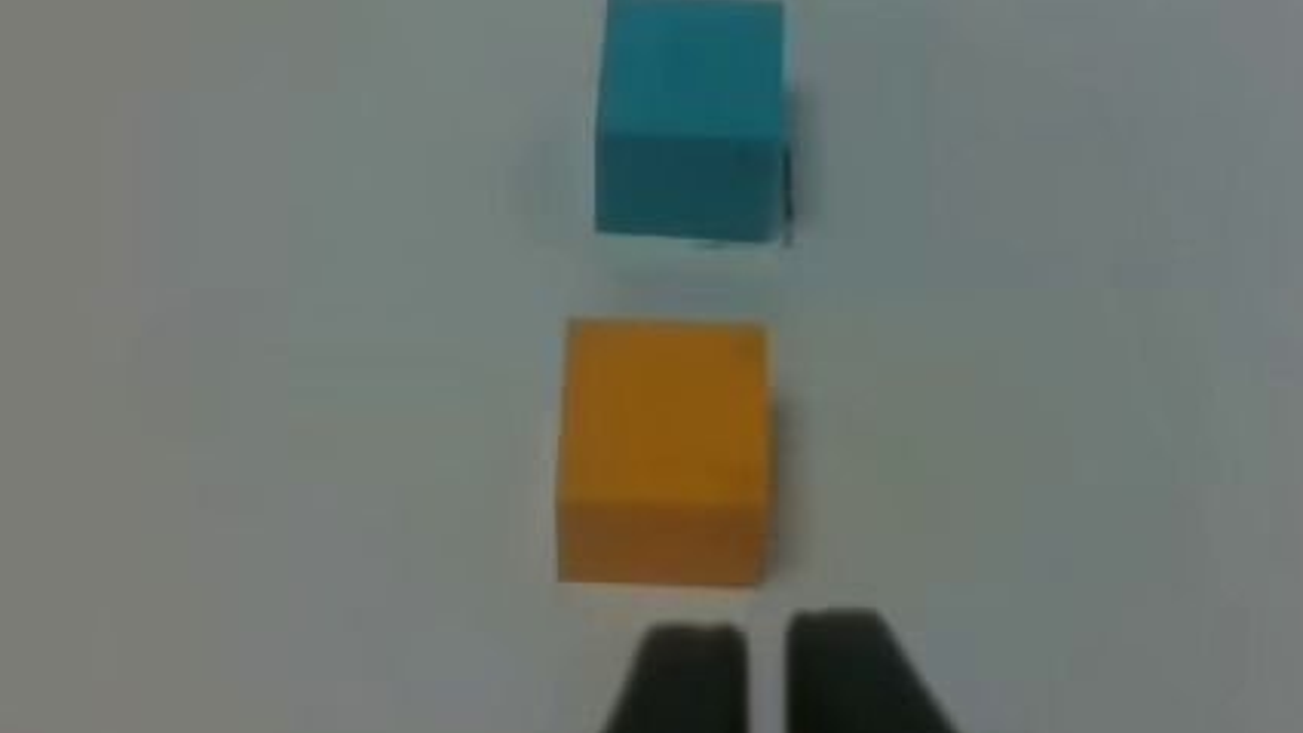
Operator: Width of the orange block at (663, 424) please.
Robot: 40 mm
